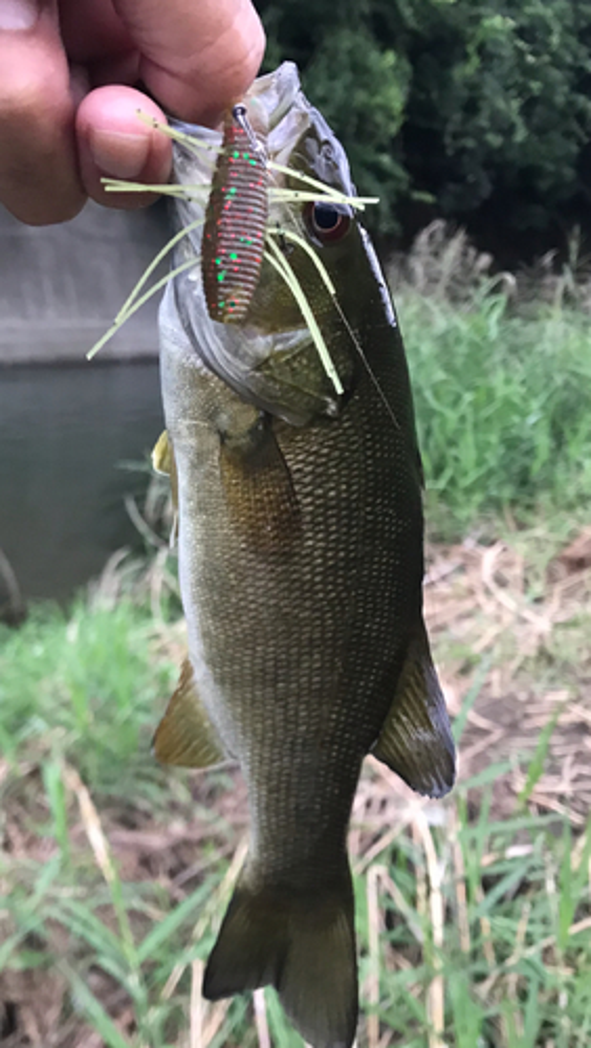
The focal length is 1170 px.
the fishing lure at (244,225) width across = 6 cm.
the fishing lure at (244,225) camera depth = 22 cm.
